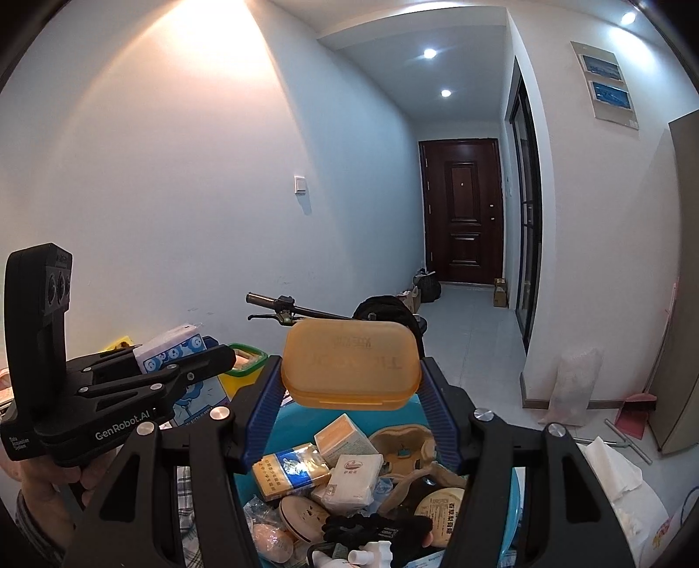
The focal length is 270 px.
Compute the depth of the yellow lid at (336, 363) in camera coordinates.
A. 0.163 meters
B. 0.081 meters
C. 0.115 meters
C
